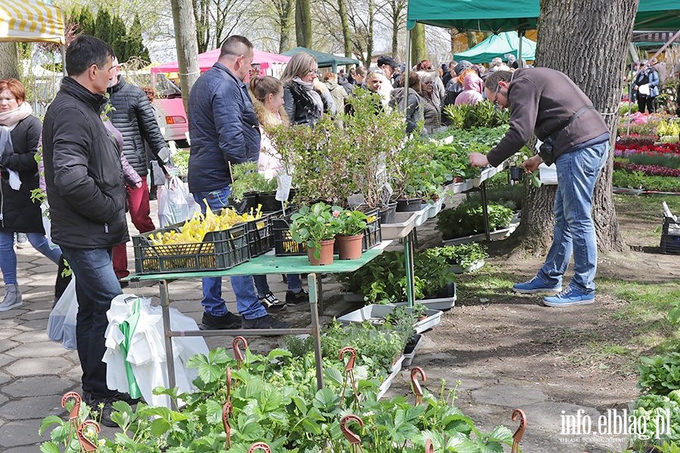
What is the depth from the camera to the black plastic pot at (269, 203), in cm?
412.9
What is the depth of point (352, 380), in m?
2.523
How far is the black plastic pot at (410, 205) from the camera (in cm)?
420.7
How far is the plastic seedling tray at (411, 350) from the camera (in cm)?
415.6
